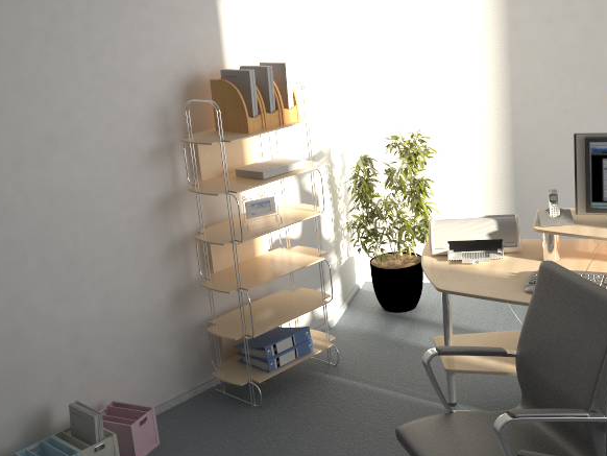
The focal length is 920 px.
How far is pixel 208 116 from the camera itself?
477cm

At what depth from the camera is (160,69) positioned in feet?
14.8

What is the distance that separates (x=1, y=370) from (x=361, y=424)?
1673mm

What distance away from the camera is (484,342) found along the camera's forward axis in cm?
454

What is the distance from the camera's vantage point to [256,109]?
4.52 metres

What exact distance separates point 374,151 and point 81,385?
2.56 metres

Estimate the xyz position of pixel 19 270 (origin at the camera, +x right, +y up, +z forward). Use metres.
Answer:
(-1.26, -0.19, 4.13)

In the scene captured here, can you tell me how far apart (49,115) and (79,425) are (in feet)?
4.60

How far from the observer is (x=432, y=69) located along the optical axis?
228 inches

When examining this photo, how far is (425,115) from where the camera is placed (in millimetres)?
5905

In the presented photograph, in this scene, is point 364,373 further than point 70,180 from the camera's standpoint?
Yes

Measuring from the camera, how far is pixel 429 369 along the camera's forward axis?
3.32 metres

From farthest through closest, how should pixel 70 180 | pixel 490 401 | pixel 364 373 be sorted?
pixel 364 373 > pixel 490 401 > pixel 70 180

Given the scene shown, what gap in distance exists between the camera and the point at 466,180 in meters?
5.95

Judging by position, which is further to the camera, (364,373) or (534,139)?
(534,139)

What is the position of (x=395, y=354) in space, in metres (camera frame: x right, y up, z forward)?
(0.52, -0.70, 5.18)

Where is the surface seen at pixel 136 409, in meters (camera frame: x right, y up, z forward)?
(-0.80, -0.87, 4.47)

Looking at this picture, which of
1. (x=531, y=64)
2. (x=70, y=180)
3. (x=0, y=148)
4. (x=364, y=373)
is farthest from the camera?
(x=531, y=64)

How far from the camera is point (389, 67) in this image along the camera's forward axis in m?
5.88

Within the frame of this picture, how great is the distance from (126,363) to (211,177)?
3.34ft

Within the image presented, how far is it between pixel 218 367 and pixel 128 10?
6.15ft

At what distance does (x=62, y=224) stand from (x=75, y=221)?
71 mm

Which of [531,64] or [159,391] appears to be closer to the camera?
[159,391]
